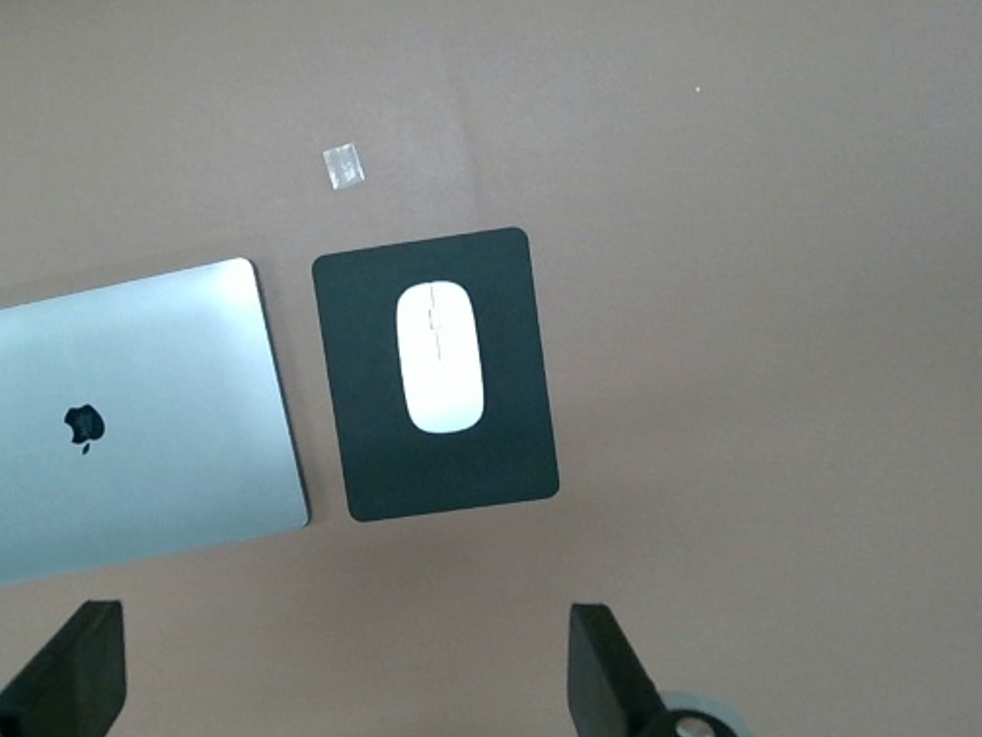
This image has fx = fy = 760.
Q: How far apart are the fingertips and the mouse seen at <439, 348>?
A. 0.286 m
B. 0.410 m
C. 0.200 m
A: B
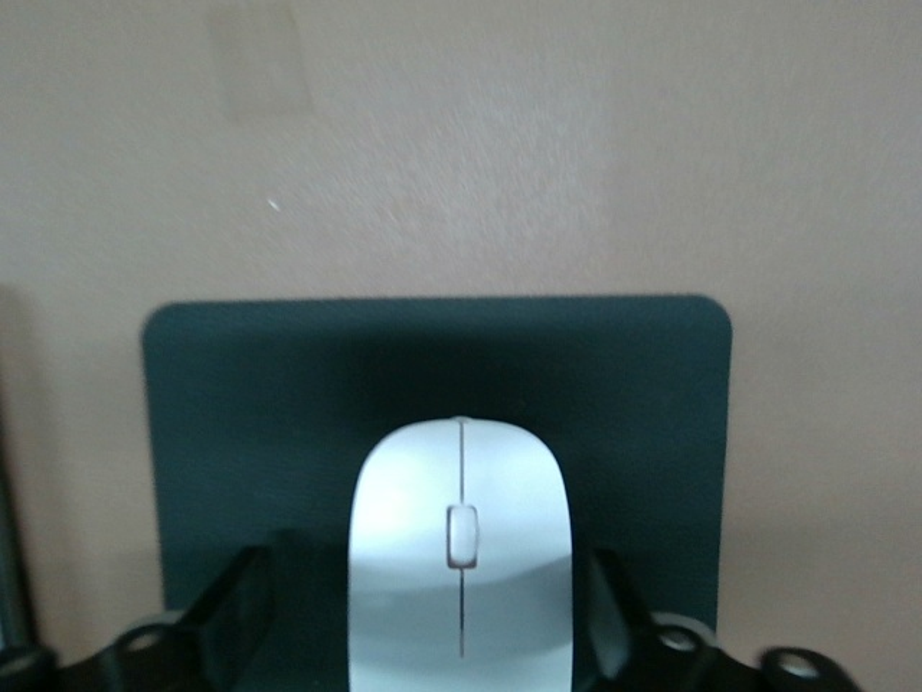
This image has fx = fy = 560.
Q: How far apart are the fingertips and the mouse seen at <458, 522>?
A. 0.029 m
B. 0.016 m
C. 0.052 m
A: A
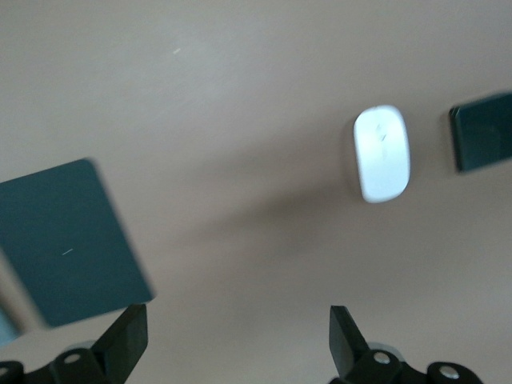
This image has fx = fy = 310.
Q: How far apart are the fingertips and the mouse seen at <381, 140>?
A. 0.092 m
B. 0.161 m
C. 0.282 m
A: C
